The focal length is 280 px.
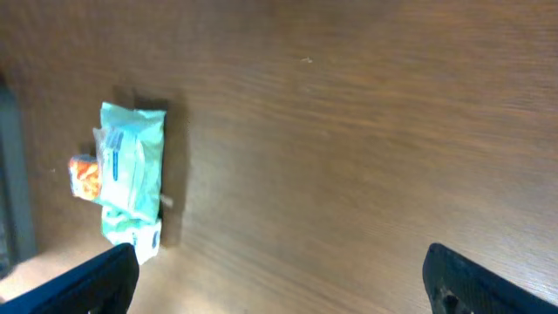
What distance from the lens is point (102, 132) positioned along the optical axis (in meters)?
0.31

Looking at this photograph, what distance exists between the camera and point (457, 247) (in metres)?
0.20

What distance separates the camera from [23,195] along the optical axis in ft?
1.60

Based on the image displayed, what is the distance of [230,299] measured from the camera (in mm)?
315

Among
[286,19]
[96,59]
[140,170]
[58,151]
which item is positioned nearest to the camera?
[286,19]

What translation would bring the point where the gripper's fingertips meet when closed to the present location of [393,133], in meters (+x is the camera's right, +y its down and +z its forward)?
(0.086, -0.051, 0.111)

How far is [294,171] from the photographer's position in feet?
0.82

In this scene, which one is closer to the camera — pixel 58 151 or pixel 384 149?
pixel 384 149

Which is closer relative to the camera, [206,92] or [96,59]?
[206,92]

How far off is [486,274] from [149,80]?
0.33 metres

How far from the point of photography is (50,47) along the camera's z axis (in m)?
0.39

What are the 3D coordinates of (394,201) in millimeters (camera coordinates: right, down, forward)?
(90, 34, 215)

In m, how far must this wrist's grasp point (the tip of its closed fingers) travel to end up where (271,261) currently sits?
0.20

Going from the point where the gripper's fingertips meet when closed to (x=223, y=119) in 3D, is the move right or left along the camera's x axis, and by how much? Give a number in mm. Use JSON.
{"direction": "left", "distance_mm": 51}

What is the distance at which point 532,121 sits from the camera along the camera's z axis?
16.9 centimetres

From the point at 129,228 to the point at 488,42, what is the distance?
0.37 metres

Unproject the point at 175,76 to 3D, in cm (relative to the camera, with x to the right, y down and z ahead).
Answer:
(-10.4, -8.2, 29.2)

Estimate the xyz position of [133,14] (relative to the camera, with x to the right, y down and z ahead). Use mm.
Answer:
(-154, -153, 303)

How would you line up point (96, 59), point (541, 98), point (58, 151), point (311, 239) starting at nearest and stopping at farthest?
1. point (541, 98)
2. point (311, 239)
3. point (96, 59)
4. point (58, 151)

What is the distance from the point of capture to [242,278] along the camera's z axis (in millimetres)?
301

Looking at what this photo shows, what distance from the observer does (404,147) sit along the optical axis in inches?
8.05

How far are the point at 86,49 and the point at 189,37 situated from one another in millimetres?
173

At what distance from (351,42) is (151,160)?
0.767ft

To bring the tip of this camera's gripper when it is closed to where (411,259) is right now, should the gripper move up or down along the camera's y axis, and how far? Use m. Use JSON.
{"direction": "down", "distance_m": 0.045}

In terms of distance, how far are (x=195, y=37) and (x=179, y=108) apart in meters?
0.07

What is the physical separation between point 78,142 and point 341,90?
14.85 inches

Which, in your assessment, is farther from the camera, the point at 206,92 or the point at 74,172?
the point at 74,172
